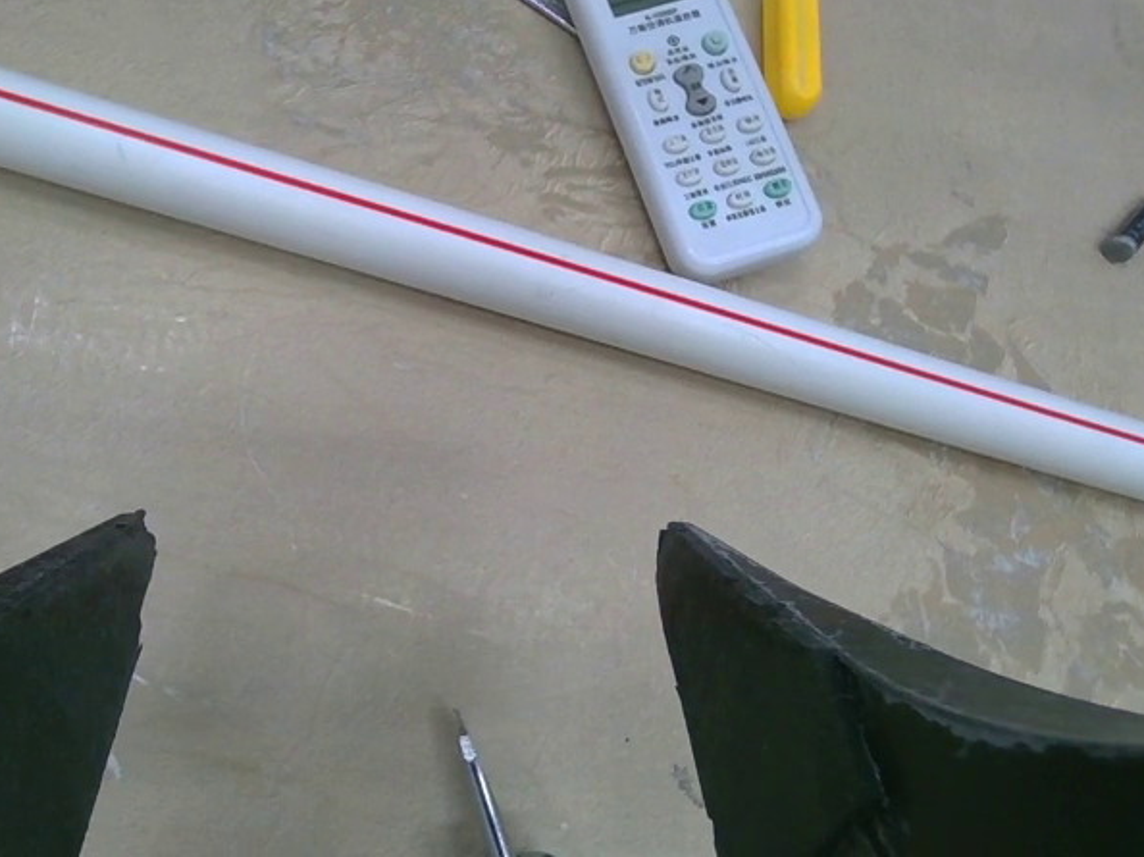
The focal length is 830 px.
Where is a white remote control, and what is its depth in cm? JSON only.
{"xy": [717, 172], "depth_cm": 25.6}
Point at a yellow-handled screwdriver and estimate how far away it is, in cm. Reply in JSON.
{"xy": [792, 33], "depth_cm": 29.2}
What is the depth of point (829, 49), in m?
0.315
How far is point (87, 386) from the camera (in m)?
0.216
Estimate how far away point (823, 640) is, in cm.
8.5
